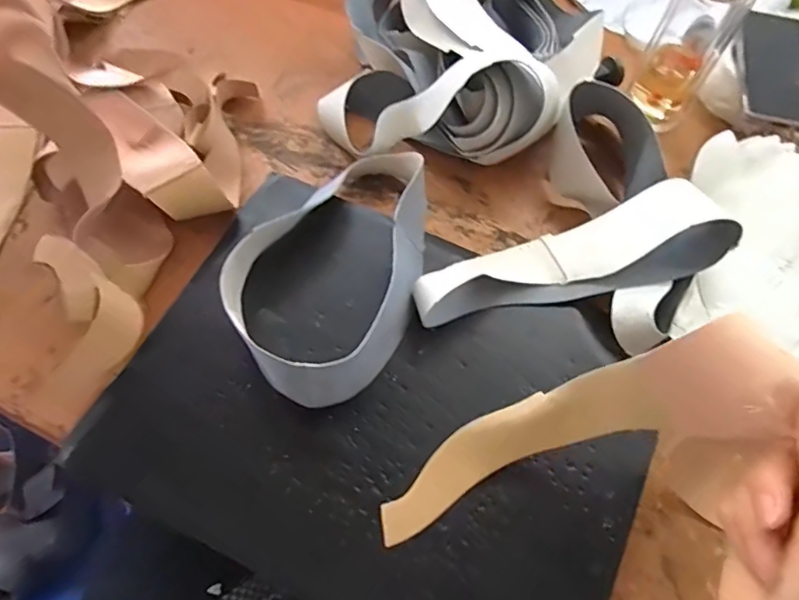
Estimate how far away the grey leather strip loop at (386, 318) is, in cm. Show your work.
Edges: (349, 165), (349, 399)
True size ≈ 20.1 cm
Size in the image = 399 - 165 = 234 px
Focal length ≈ 540 px
Distance = focal length × true size / size in the image = 540 × 20.1 / 234 = 46.4 cm
